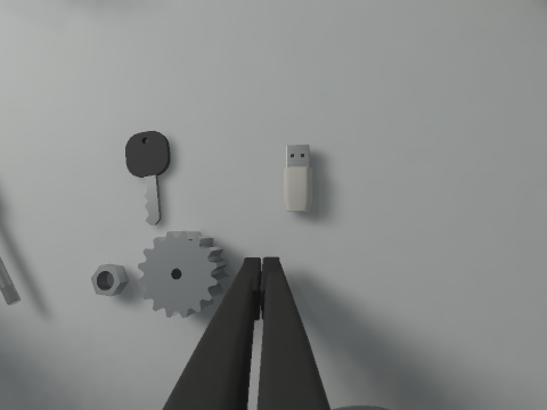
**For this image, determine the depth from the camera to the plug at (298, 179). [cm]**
16.2 cm.

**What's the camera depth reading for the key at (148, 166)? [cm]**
18.4 cm.

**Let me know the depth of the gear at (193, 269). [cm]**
15.9 cm.

